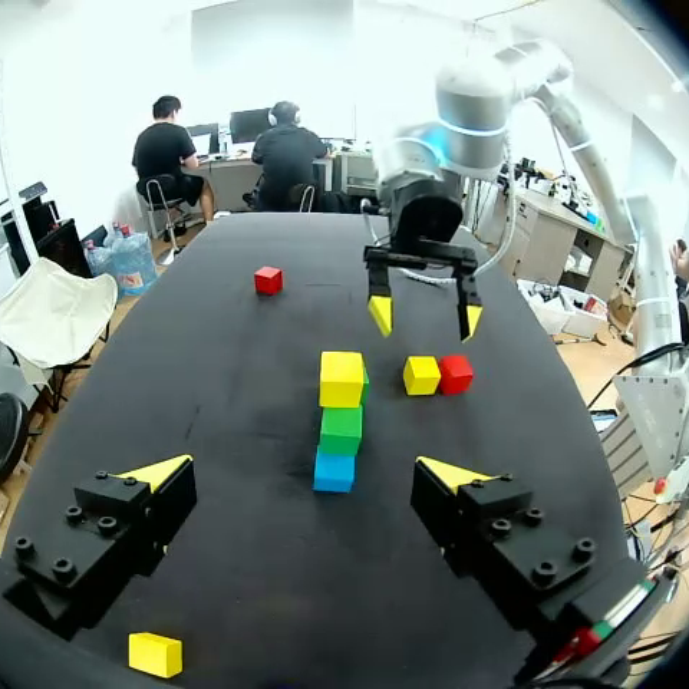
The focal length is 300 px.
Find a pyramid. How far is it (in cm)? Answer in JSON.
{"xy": [342, 425], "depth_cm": 21.5}
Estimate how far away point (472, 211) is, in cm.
208.7
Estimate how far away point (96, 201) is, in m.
1.807
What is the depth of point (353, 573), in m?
0.182
